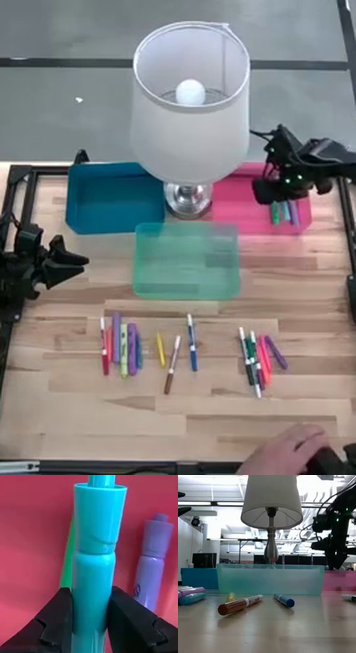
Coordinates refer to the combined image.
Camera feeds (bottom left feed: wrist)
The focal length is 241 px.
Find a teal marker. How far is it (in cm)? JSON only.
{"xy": [91, 549], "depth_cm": 8.3}
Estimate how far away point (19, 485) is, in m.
0.166
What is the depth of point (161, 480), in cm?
16.2
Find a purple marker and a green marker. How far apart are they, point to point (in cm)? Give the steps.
Purple marker: pixel (153, 563), depth ~ 15.3 cm
Green marker: pixel (66, 566), depth ~ 16.6 cm
Offset across the image ~ 5.5 cm
Depth offset = 16.6 - 15.3 = 1.3 cm
Distance = sqrt(offset across the image**2 + depth offset**2) = sqrt(5.5**2 + 1.3**2) = 5.7 cm
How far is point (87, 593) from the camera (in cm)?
8.7
